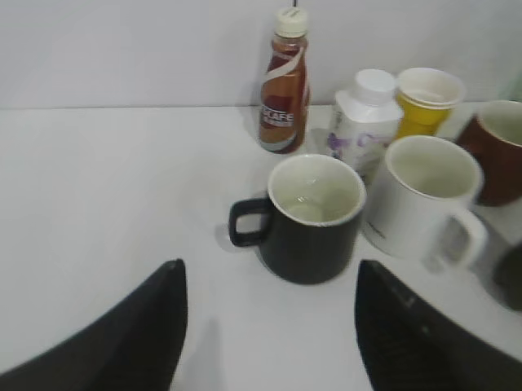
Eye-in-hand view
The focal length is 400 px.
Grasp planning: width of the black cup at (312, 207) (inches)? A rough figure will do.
Somewhere near 4 in.
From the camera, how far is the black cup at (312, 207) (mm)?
Roughly 396 mm from the viewpoint.
